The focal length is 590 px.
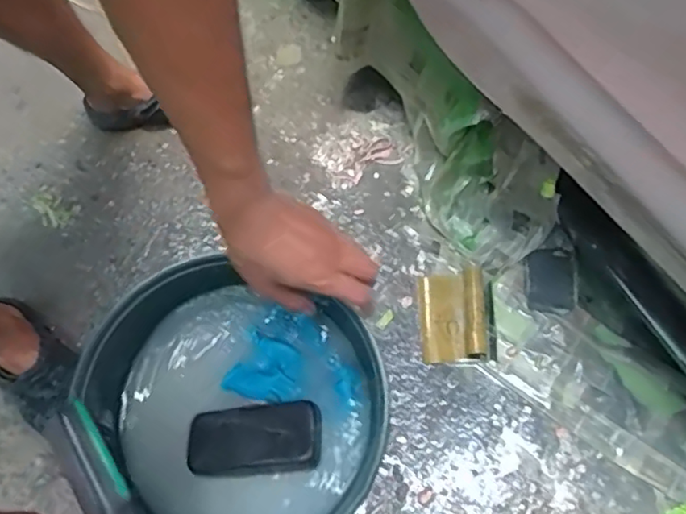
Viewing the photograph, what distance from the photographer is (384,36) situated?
890mm

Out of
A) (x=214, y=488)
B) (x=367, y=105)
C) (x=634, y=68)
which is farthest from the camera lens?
(x=367, y=105)

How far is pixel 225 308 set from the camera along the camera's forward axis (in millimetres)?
681

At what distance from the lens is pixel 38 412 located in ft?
2.688

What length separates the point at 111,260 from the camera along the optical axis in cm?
95.6

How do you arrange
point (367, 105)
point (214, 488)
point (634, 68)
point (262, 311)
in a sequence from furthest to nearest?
point (367, 105)
point (262, 311)
point (214, 488)
point (634, 68)

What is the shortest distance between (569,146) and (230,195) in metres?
0.375

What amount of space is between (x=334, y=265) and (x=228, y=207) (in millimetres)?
111

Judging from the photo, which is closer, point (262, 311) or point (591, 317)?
point (262, 311)

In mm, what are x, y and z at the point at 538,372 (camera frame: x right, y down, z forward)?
(288, 172, 887)

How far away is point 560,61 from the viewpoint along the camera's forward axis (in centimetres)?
54.9

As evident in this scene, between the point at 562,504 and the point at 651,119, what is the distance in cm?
55.9

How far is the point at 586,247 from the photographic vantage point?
948mm

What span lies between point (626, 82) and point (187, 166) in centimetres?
73.3

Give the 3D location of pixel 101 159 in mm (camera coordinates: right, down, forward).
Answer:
(-426, -171, 1020)

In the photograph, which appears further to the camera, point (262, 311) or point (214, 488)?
point (262, 311)

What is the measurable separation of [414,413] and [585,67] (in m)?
0.535

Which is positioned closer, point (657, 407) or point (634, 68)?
point (634, 68)

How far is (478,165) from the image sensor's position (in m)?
0.921

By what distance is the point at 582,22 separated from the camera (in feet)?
1.646

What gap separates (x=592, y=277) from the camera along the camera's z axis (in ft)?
3.101

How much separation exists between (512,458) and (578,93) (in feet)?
1.725

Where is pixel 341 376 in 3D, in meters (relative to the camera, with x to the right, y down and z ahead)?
(-0.002, 0.131, 0.644)
